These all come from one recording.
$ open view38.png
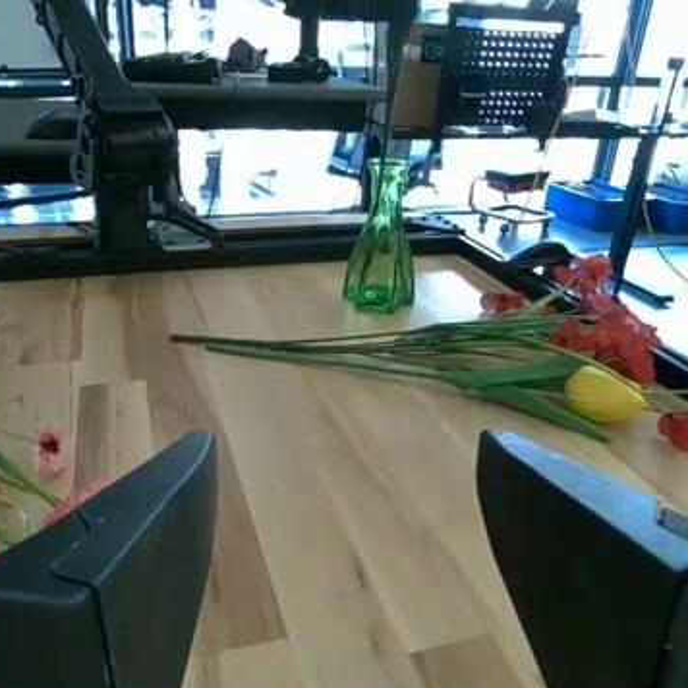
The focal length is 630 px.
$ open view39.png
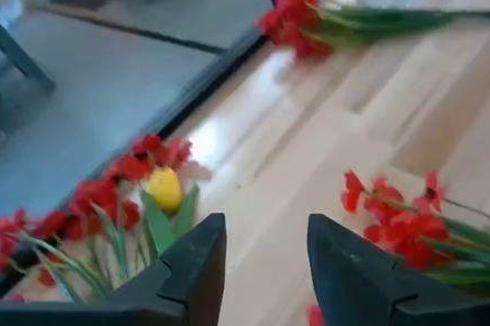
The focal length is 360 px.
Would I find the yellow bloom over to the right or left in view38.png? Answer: right
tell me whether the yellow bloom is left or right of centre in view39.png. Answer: left
